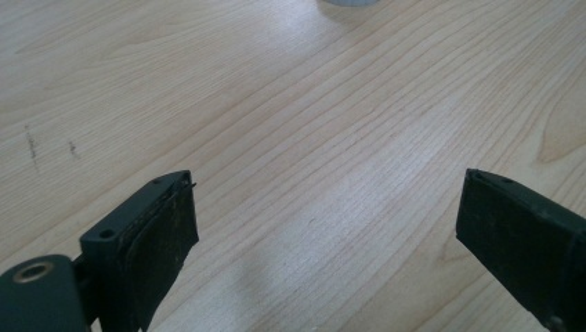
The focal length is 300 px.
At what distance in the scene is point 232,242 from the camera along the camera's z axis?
0.454 feet

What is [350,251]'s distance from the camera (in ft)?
0.430

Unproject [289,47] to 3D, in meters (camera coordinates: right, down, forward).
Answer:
(-0.002, -0.078, 0.196)

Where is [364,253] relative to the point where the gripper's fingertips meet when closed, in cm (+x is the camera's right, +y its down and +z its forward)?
(2.1, 3.0, 1.6)

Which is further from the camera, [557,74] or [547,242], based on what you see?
[557,74]

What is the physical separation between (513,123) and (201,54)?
190 mm

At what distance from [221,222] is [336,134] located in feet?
0.242

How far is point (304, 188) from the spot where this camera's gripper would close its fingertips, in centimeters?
3.4

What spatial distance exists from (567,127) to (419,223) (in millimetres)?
93

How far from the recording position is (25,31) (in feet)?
0.773

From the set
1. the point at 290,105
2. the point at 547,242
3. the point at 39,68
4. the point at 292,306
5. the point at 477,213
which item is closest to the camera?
the point at 547,242

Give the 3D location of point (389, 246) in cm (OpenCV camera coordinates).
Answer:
(4.2, 3.5, 13.0)

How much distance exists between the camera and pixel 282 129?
0.166 m

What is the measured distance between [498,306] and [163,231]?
0.125 m

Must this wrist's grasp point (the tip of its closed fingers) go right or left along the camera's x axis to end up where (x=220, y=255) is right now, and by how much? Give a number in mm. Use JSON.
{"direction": "left", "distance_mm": 43}

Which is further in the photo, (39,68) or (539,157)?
(39,68)

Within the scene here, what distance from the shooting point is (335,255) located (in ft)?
0.429

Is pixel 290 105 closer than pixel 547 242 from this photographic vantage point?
No

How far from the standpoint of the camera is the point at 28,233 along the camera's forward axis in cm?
15.1

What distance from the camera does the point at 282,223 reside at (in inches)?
5.52

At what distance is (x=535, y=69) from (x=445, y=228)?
113 millimetres

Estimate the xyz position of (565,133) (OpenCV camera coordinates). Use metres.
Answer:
(0.135, -0.016, 0.147)

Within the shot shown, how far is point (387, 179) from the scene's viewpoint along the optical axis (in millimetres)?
145

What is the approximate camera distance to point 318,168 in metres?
0.152

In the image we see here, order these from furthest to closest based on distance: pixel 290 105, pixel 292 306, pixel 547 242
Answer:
pixel 290 105
pixel 292 306
pixel 547 242

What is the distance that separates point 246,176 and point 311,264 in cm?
5.5

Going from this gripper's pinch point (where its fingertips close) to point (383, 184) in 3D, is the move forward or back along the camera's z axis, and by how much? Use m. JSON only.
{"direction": "forward", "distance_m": 0.031}
